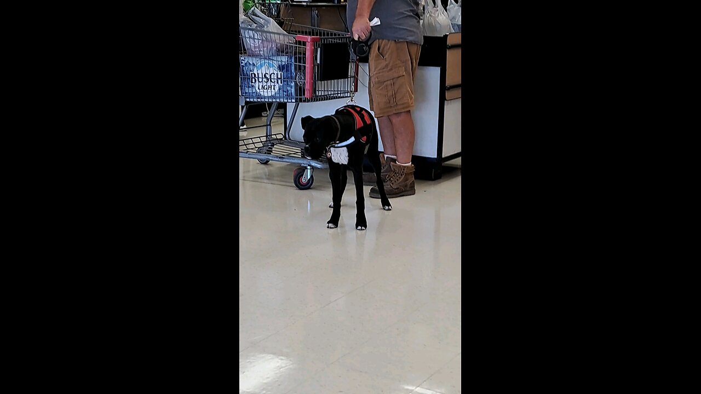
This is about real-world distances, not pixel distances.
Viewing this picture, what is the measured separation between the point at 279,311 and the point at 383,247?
899 millimetres

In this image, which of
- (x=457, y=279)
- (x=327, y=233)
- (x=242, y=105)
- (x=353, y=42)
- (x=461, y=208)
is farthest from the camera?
(x=242, y=105)

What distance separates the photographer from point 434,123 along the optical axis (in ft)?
15.4

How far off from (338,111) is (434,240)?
723mm

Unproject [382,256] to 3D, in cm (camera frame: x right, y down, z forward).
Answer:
(13, 25, 321)

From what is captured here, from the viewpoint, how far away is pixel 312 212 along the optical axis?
3.96 meters

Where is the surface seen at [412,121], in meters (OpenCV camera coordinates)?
(0.34, -0.42, 4.34)

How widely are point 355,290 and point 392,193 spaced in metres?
1.58

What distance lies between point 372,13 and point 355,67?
1.60ft

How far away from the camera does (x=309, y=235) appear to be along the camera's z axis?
3.54 metres

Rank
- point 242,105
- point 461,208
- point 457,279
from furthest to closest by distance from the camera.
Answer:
point 242,105 > point 457,279 > point 461,208

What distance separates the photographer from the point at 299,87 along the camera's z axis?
173 inches

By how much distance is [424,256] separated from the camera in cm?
320

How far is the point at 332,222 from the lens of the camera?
3.64 meters

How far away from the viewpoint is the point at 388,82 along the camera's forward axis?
165 inches

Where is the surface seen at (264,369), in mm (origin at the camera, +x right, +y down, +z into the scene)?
(-229, 460, 2066)

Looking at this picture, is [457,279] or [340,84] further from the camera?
[340,84]

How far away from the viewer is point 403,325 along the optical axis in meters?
2.41

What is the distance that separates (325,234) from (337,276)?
634mm

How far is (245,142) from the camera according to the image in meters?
5.91

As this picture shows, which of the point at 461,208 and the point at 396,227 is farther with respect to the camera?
the point at 396,227

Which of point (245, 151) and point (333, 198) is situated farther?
point (245, 151)

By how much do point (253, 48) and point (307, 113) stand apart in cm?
91
